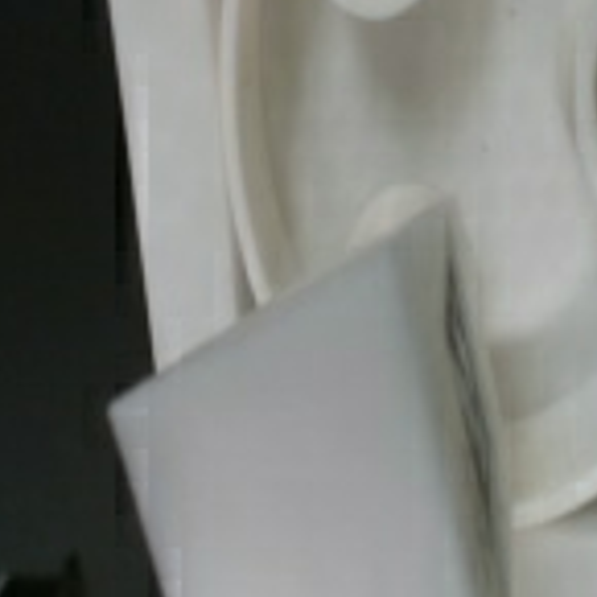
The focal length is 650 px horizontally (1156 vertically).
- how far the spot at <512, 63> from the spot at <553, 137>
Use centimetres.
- approx. 1.3 cm
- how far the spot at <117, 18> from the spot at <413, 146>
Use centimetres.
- approx. 6.5 cm
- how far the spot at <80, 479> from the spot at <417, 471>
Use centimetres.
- approx. 15.2 cm
